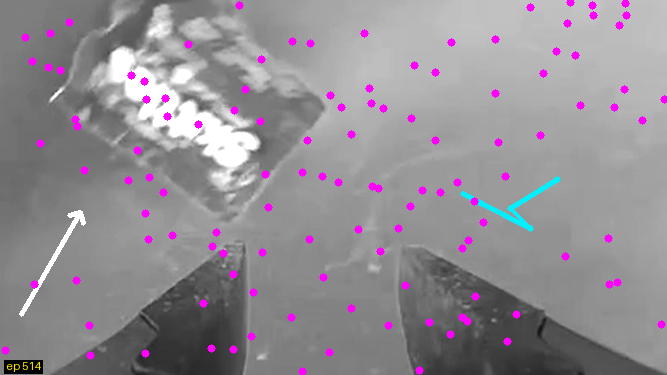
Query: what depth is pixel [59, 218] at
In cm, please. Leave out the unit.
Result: 18.7
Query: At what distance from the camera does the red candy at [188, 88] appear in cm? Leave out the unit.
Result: 18.1
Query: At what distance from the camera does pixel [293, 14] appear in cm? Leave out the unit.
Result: 20.1
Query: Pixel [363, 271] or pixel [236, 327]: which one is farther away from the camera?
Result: pixel [363, 271]
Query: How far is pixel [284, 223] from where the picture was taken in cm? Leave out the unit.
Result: 21.8
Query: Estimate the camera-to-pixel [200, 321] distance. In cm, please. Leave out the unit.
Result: 7.1
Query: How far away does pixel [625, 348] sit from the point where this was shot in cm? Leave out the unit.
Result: 30.2
